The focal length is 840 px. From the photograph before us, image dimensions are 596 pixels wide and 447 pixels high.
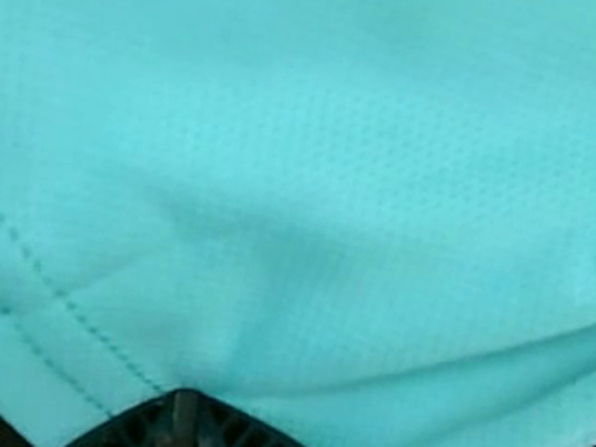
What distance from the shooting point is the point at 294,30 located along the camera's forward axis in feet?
0.39

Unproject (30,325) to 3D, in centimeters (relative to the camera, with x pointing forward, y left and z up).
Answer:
(12.5, 4.0, -1.5)

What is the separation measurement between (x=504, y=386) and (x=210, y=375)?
1.89 inches

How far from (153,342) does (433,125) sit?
5.3cm

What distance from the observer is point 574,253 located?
12.9 cm

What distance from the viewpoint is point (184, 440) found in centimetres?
11.8

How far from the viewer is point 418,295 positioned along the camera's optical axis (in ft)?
0.42

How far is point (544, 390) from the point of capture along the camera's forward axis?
0.14 metres

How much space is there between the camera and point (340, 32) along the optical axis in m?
0.12

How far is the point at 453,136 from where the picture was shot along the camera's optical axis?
0.12 meters

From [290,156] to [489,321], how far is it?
41mm

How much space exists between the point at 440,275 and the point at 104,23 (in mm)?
61

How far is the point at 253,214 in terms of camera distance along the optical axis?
0.396 feet

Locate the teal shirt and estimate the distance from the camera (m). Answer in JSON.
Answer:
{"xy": [335, 106], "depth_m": 0.120}

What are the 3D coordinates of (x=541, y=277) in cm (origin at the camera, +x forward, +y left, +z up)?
(13.0, -3.7, -0.8)
